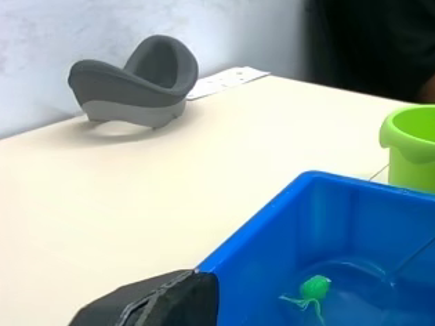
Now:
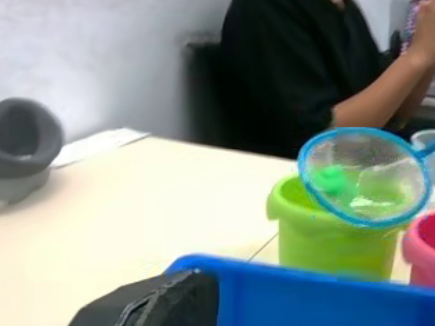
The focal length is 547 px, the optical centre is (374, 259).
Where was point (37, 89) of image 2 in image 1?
[176, 27]
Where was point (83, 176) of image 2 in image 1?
[213, 108]
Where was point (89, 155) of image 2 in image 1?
[218, 90]
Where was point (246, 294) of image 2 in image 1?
[357, 210]
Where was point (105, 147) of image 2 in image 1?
[232, 83]
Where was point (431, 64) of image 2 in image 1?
out of view
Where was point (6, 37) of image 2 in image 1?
out of view
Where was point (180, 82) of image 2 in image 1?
[299, 23]
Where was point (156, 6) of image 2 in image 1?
out of view
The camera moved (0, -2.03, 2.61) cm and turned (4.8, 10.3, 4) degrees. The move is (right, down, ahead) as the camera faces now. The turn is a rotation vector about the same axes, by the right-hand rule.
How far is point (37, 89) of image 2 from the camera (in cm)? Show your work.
Same point in image 1: (176, 27)
Lens distortion: small
Corrected for the turn = (176, 27) rotated by (-4.8, -10.3, -4) degrees = (49, 80)
Disparity in x = 49 - 37 = 12 px
Pixels from centre = 49 - 374 = -325 px
Depth = (focal length * move right - pixels from centre * move ahead) / disparity = (547 * 0 - (-325) * 2.61) / 12 = (0 - (-848.25)) / 12 = 848.25 / 12 = 70.7 cm
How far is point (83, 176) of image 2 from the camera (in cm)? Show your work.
Same point in image 1: (213, 108)
Lens distortion: small
Corrected for the turn = (213, 108) rotated by (-4.8, -10.3, -4) degrees = (94, 163)
Disparity in y = 163 - 176 = -13 px
Pixels from centre = 163 - 259 = -96 px
Depth = (focal length * move down - pixels from centre * move ahead) / disparity = (547 * (-2.03) - (-96) * 2.61) / (-13) = (-1110.41 - (-250.56)) / (-13) = -859.85 / (-13) = 66.1 cm
